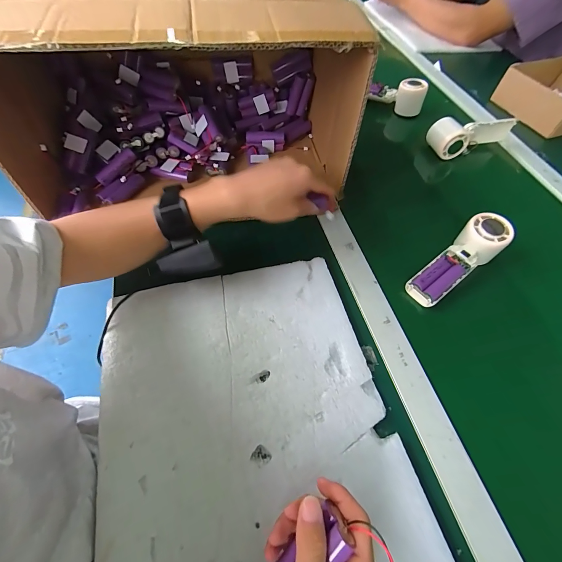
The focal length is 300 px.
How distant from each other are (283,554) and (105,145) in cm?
55.2

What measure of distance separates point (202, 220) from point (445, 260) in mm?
323

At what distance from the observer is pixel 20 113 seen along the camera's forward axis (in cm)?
44.8

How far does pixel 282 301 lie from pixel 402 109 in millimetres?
551

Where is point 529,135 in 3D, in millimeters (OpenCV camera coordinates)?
(532, -311, 643)

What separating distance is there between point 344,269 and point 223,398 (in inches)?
8.87

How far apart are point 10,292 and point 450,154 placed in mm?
681

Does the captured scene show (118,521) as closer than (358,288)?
Yes

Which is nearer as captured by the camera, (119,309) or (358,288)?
(119,309)

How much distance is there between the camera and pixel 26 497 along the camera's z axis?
0.22 metres

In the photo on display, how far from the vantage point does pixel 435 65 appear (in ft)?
2.55

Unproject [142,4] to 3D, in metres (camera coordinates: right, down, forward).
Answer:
(-0.143, -0.286, 0.310)

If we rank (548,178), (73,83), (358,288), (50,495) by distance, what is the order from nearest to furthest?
(50,495) → (358,288) → (73,83) → (548,178)

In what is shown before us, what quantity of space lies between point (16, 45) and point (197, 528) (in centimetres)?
43.0

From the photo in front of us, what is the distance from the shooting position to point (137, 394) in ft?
1.01

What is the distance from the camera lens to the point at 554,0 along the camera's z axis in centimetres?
76.1

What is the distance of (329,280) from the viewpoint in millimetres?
396

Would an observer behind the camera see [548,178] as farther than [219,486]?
Yes

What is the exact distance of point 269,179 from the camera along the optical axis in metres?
0.33

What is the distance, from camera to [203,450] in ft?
0.93

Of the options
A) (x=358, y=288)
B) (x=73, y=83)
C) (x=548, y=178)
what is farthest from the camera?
(x=548, y=178)

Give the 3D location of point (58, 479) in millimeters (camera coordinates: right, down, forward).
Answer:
(-195, 174, 263)

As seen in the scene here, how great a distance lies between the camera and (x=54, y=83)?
43.5cm
